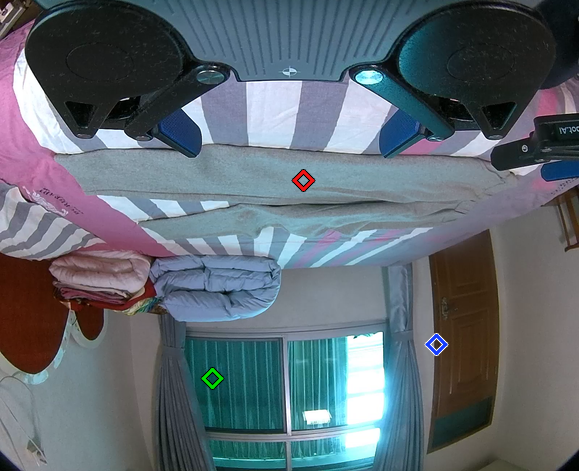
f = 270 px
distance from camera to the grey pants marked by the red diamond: 465 millimetres
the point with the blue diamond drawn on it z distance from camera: 1686 millimetres
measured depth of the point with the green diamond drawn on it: 1756 millimetres
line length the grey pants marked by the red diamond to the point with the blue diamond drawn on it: 1933 millimetres
